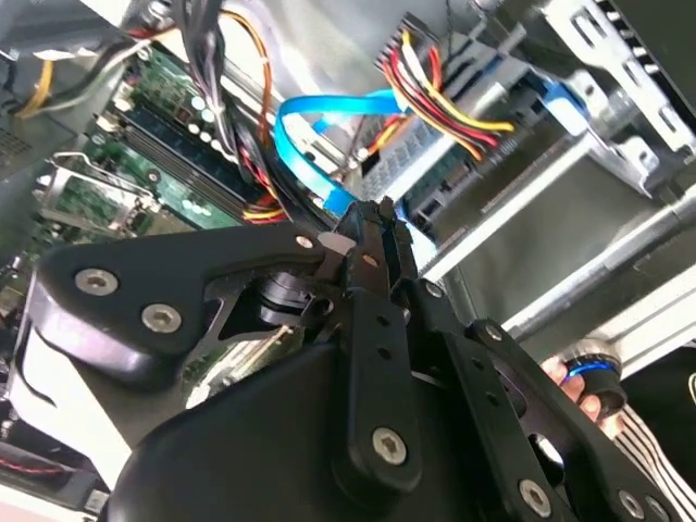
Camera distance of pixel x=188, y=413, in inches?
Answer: 2.4 inches.
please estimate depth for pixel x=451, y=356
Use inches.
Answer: 3.6 inches.
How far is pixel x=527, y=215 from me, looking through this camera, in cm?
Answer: 26.7 centimeters.
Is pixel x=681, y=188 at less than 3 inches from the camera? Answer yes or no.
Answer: No.
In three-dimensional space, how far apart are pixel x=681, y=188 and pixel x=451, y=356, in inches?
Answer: 5.1 inches.
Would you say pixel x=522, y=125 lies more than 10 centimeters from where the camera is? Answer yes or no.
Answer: Yes.
